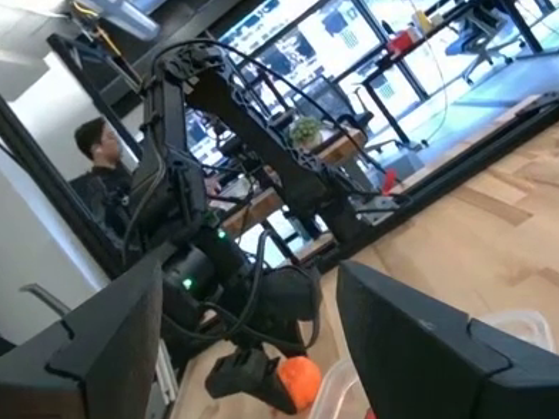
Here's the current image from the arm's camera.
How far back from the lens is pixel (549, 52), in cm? 396.9 cm.
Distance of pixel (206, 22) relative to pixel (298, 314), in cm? 417.2 cm.
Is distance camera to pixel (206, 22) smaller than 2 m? Nope.
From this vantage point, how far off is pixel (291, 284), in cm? 46.4 cm.
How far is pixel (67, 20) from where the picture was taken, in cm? 385.1 cm.
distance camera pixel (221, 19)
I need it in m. 4.168 m.
